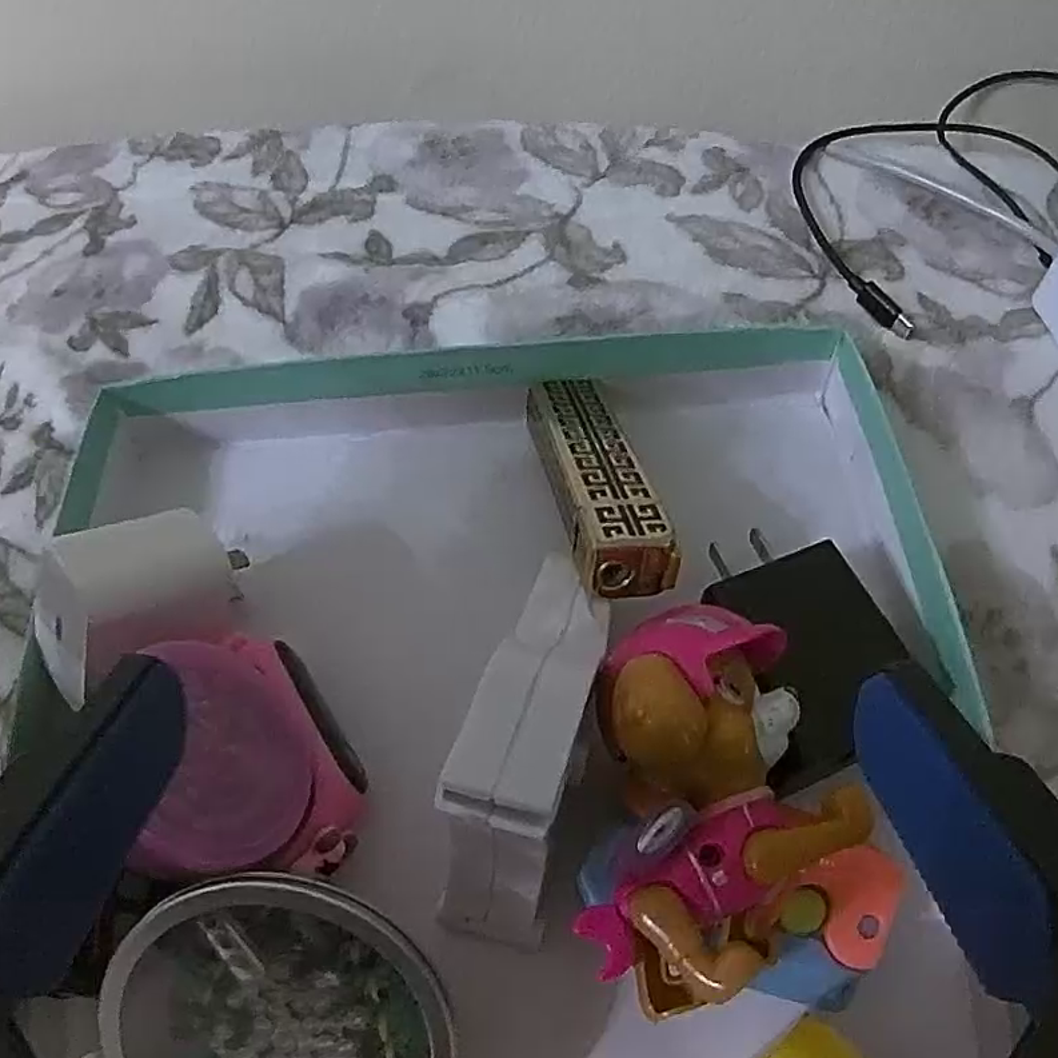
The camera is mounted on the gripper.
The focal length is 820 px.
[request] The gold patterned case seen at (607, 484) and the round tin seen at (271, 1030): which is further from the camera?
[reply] gold patterned case
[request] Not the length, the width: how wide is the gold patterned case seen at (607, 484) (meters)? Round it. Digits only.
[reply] 0.02
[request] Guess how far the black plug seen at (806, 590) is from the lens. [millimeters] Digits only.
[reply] 184
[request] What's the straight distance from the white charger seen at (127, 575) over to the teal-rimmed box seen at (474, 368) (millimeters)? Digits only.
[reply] 114
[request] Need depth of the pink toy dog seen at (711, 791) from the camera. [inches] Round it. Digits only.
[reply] 5
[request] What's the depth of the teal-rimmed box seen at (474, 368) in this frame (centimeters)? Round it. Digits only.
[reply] 24
